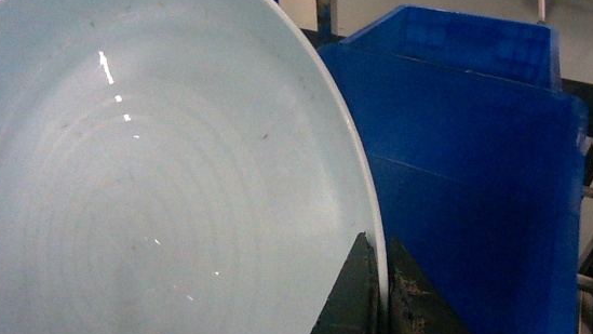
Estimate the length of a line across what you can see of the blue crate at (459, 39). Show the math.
True size ≈ 32.4 cm
Edges: (374, 22), (557, 59)
Size in the image = √((557 - 374)² + (59 - 22)²) = 187 px
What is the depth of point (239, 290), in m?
0.118
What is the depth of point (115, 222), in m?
0.135
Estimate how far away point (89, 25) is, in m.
0.137
